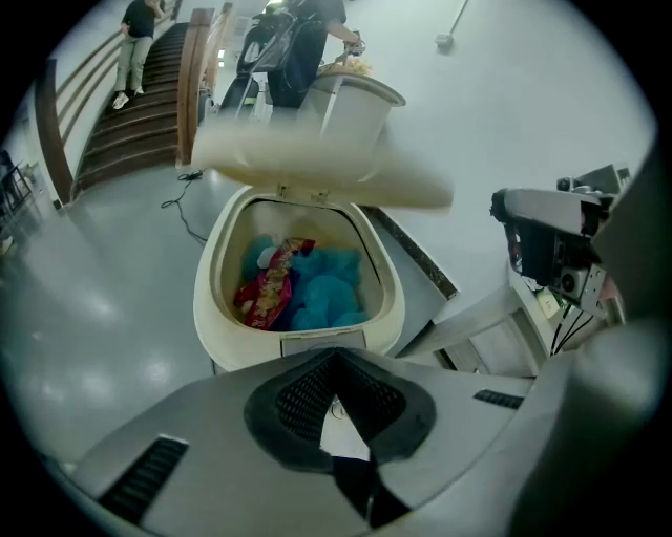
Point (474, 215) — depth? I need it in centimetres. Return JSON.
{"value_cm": 67.1}
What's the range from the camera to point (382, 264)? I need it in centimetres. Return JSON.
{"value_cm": 22.6}
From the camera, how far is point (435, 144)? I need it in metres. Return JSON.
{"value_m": 0.704}
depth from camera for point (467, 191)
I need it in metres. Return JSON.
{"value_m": 0.660}
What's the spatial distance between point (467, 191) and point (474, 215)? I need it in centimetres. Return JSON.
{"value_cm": 13.5}
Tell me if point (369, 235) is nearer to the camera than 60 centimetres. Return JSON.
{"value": true}
